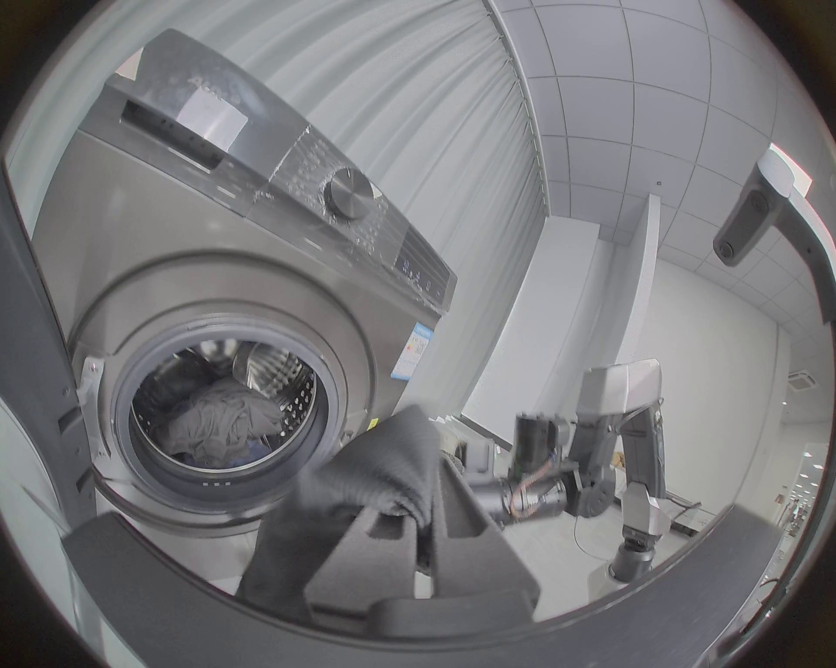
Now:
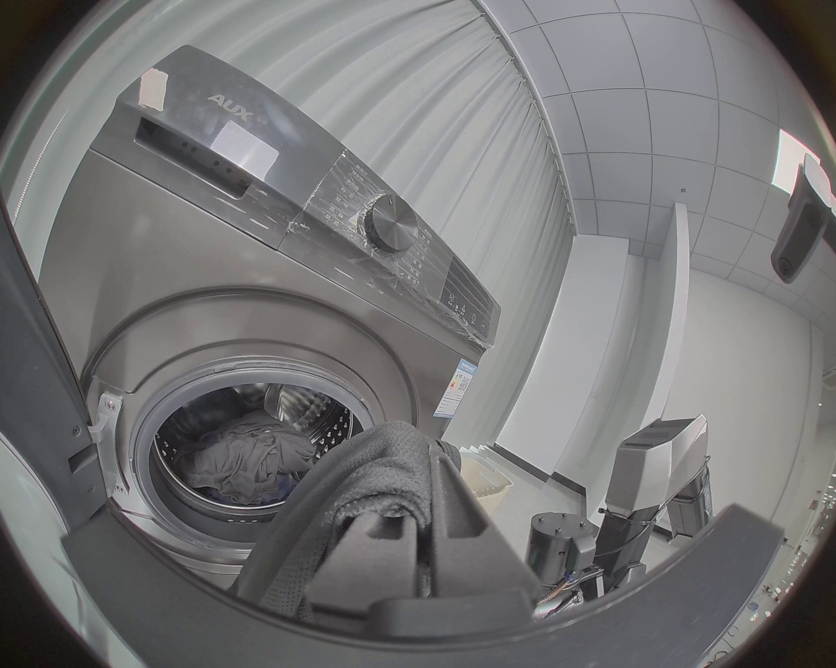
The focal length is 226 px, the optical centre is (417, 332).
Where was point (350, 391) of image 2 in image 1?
[311, 349]
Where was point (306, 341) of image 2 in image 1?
[270, 301]
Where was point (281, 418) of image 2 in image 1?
[250, 385]
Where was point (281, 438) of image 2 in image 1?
[250, 403]
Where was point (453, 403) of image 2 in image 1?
[409, 365]
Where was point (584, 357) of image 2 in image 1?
[547, 334]
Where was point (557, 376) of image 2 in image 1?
[521, 351]
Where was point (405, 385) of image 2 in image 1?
[363, 345]
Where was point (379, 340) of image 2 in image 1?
[337, 301]
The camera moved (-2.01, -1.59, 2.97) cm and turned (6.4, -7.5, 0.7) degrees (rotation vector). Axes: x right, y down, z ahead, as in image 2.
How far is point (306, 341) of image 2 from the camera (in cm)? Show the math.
In image 1: (270, 301)
Lens distortion: too large to triangulate
Depth ≈ 21.5 cm
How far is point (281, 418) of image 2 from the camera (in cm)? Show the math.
In image 1: (250, 385)
Lens distortion: too large to triangulate
Depth ≈ 46.3 cm
